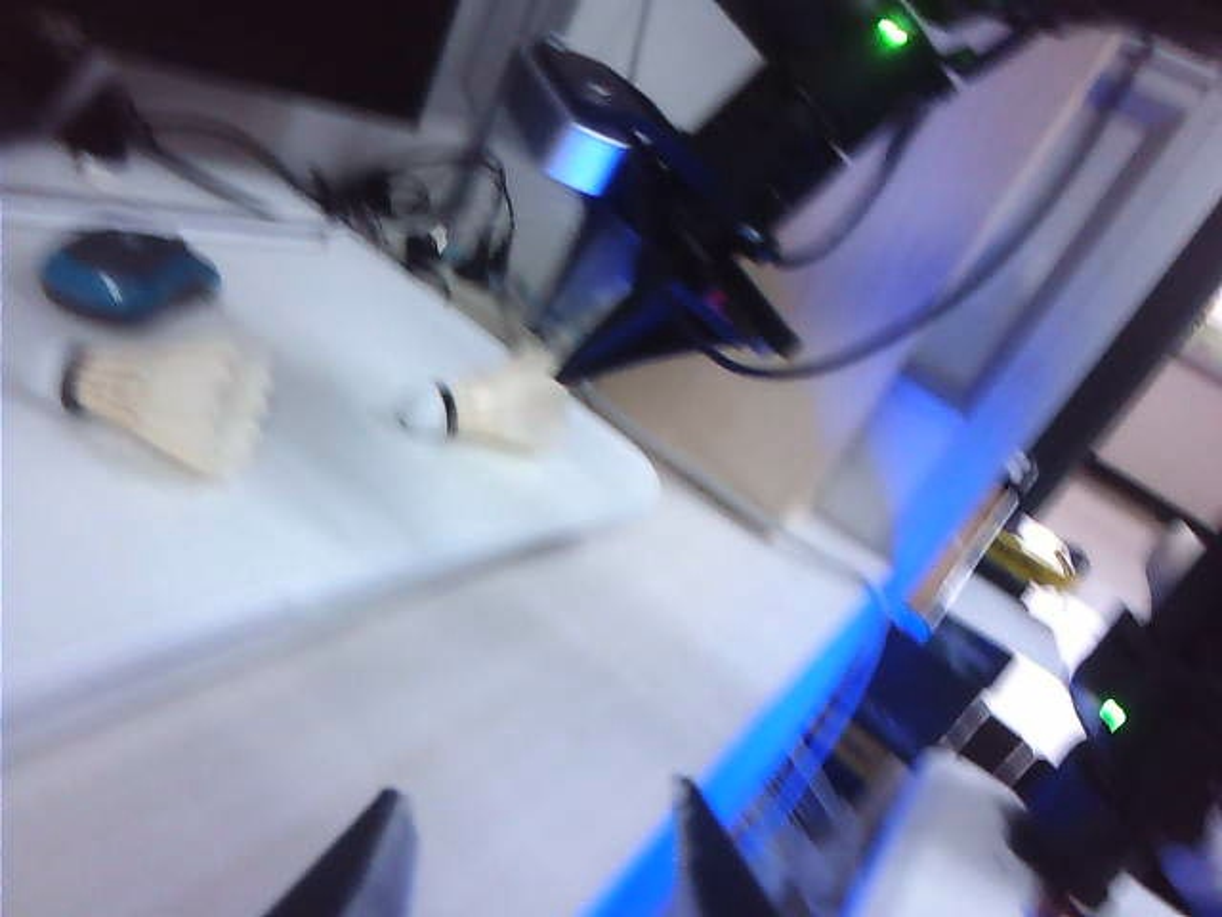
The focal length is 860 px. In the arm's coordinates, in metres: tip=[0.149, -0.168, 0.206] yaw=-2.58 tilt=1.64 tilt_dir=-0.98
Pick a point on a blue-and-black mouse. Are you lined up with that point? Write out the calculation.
Blue-and-black mouse: at (111, 276)
Spot straight below the gripper: below the image
Error right in the image ≈ -0.205 m
Error up in the image ≈ 0.333 m
Image right, in the arm's axes = (cos(yaw), sin(yaw)) = (cos(-2.58), sin(-2.58)) = (-0.846, -0.533)
Image up, in the arm's axes = (-sin(yaw), cos(yaw)) = (0.533, -0.846)
Move = error right × image right + error up × image up = -0.205 × (-0.846, -0.533) + 0.333 × (0.533, -0.846) = (0.351, -0.172) m
Target = tip + move = (0.149, -0.168) + (0.351, -0.172) = (0.500, -0.340) m
Length of the move = √(0.351² + (-0.172)²) = 0.391 m
Lined up (within 0.02 m)? 0.391 ≥ 0.02, so no
